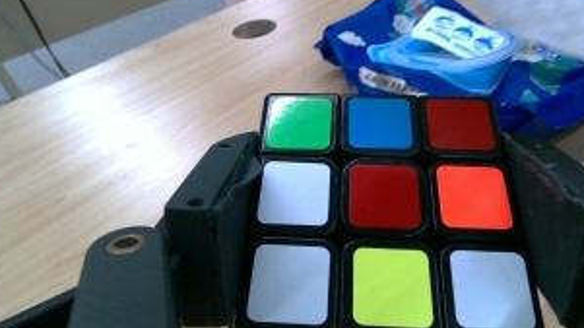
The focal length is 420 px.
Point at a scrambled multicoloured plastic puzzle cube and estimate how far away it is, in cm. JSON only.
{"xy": [389, 226], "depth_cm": 9.0}
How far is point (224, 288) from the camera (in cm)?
7.8
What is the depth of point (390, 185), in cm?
9.5
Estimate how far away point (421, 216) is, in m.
0.09
